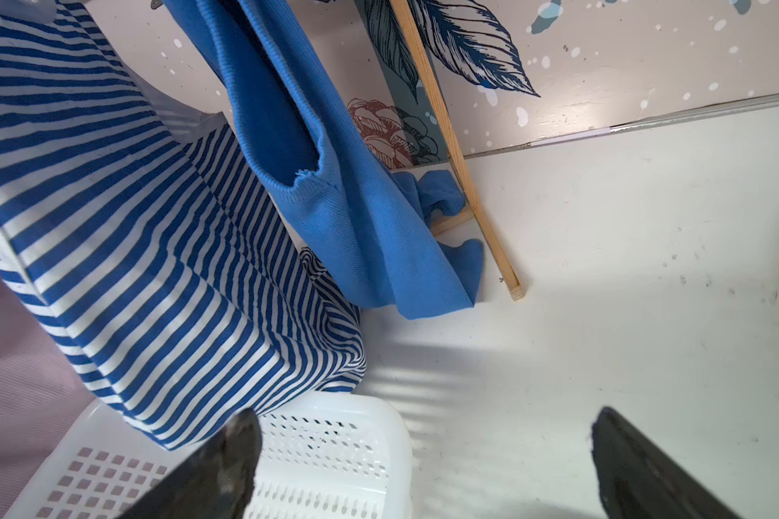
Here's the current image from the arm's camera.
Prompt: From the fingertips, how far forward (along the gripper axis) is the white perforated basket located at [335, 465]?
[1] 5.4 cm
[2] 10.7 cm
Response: 2

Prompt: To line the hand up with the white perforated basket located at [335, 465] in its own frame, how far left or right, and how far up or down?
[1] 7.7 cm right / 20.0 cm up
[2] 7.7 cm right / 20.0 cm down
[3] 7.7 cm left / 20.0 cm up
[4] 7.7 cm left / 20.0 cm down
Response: 4

